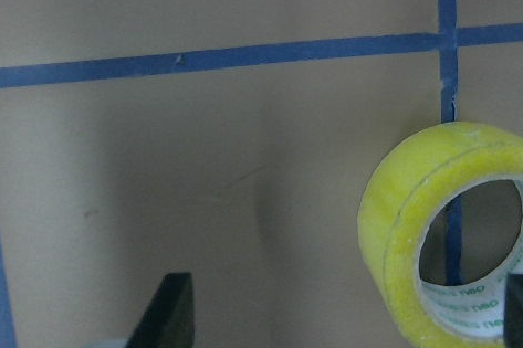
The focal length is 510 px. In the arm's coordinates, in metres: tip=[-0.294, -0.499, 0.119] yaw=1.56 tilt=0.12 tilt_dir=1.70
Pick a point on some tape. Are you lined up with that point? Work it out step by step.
Tape: at (452, 324)
Where the gripper would land: (305, 191)
Gap right in the image: about 0.066 m
Gap up in the image: about -0.058 m
Image right, in the arm's axes = (cos(yaw), sin(yaw)) = (cos(1.56), sin(1.56)) = (0.011, 1.000)
Image up, in the arm's axes = (-sin(yaw), cos(yaw)) = (-1.000, 0.011)
Move = gap right * image right + gap up * image up = 0.066 * (0.011, 1.000) + (-0.058) * (-1.000, 0.011) = (0.059, 0.065) m
Target = tip + move = (-0.294, -0.499) + (0.059, 0.065) = (-0.235, -0.434) m
Length of the move = sqrt(0.059^2 + 0.065^2) = 0.088 m
Lined up (within 0.02 m)? 0.088 >= 0.02, so no
